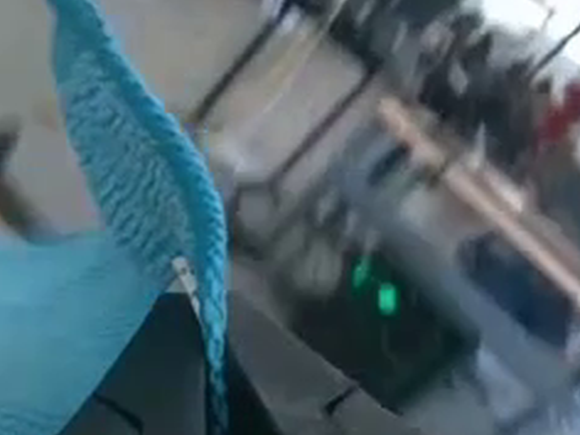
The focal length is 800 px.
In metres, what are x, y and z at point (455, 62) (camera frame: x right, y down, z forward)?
(0.642, -0.627, 3.419)

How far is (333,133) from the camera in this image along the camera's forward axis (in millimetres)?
3686

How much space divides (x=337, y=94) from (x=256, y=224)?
2.279 feet

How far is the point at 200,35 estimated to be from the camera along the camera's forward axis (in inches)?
176.46

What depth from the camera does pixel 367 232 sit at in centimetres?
320.9

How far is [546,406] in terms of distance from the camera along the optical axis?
9.958ft

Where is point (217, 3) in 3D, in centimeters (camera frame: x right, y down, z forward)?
(-43.3, -126.5, 471.0)

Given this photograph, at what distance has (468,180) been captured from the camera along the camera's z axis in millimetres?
3059

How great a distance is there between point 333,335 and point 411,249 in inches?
16.86

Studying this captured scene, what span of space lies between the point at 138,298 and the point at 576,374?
3.198 meters

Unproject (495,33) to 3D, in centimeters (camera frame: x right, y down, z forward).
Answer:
(83.1, -77.7, 358.8)

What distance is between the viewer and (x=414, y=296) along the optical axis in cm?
294.7

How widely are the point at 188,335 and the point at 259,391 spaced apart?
1.7 centimetres

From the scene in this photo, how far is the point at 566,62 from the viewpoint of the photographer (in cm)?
369.9

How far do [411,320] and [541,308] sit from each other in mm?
862

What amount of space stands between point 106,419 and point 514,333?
322.9 centimetres

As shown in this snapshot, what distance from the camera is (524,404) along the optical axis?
128.39 inches

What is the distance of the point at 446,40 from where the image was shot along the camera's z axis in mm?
3432

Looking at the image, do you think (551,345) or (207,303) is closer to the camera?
(207,303)
